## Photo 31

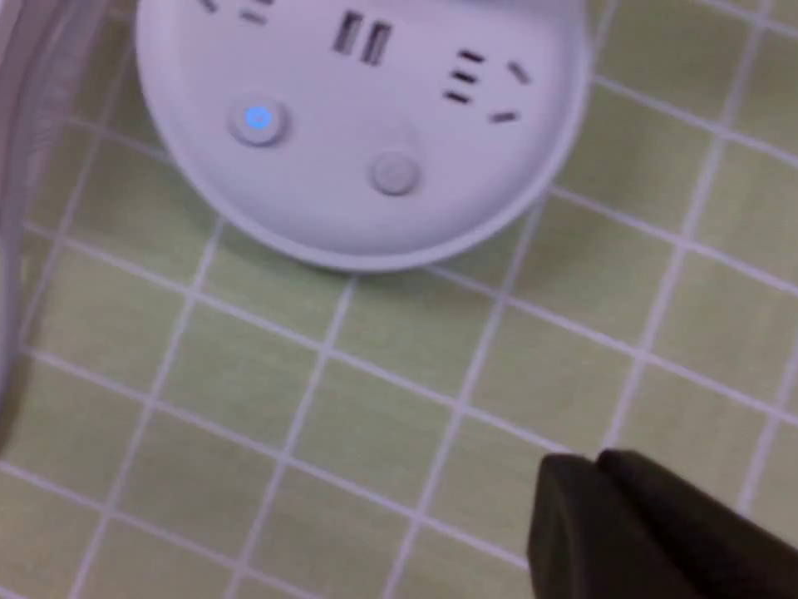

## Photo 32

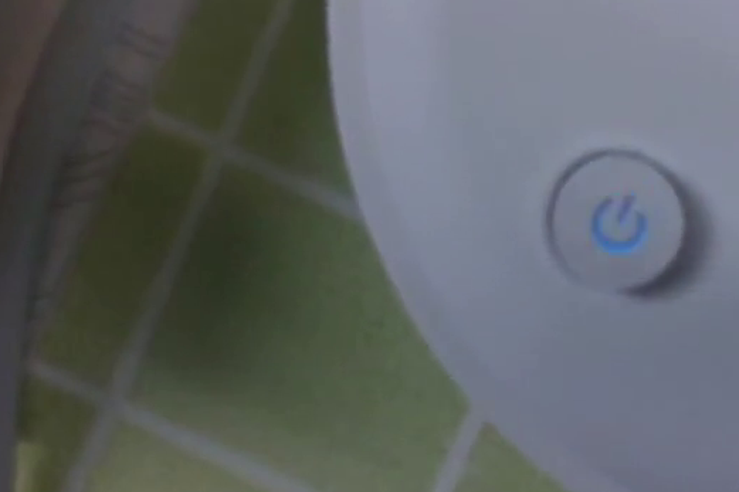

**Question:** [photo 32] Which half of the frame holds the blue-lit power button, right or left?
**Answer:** Right

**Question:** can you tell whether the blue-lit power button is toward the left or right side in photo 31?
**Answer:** Left

